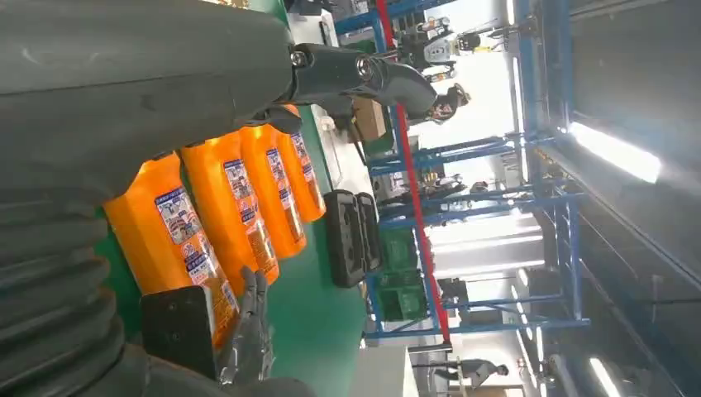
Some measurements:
<question>How far does the surface at 208,188 lie from the point of view of this shot? Report lengths in centimetres.</question>
<answer>42.5 cm</answer>
<question>If you stretched a string from the surface at 128,260 straight to the surface at 208,188, how long would it be? Report lengths in centimetres.</question>
<answer>12.8 cm</answer>
<question>In this picture, how far from the camera is the surface at 128,260? Report lengths in centimetres.</question>
<answer>32.1 cm</answer>
